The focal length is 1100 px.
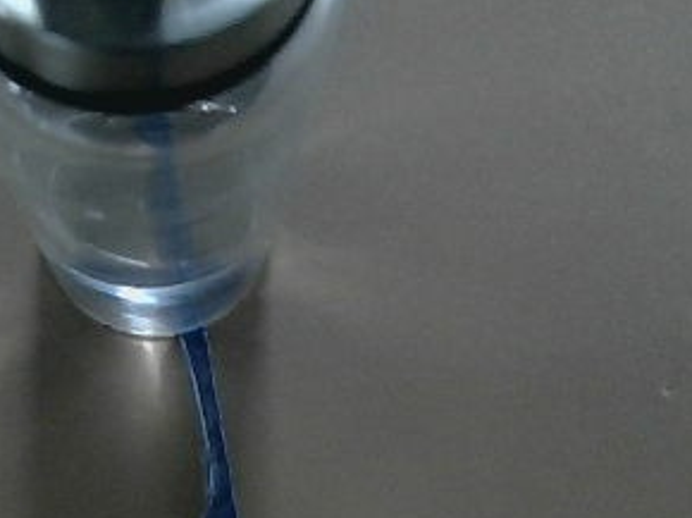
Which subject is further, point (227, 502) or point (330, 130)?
point (330, 130)

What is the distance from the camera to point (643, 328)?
0.31 metres

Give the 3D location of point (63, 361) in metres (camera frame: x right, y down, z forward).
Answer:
(-0.073, 0.026, 0.280)

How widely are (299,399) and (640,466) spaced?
9.2cm

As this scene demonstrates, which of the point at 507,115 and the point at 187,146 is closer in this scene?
the point at 187,146

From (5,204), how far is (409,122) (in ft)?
0.36

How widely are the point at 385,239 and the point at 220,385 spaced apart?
0.06 m

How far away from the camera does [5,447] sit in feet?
0.90

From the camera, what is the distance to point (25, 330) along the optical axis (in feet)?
0.92

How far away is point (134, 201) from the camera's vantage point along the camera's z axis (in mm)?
174

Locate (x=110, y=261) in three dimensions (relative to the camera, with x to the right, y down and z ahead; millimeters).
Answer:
(-45, 0, 211)

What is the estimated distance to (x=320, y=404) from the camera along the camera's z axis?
11.38 inches

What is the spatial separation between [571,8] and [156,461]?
0.17 metres

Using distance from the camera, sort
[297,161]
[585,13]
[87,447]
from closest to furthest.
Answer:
[87,447]
[297,161]
[585,13]

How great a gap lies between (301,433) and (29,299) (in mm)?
80

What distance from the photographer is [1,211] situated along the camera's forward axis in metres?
0.29

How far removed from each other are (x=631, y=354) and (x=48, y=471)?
6.18 inches

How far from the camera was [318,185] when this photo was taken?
301 mm

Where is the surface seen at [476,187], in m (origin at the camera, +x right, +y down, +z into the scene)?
(0.035, -0.019, 0.307)

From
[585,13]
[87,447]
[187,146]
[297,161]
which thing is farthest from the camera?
[585,13]

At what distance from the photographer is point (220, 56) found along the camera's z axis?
13.7cm

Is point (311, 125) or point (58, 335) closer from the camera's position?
point (58, 335)

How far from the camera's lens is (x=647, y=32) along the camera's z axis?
0.32 meters
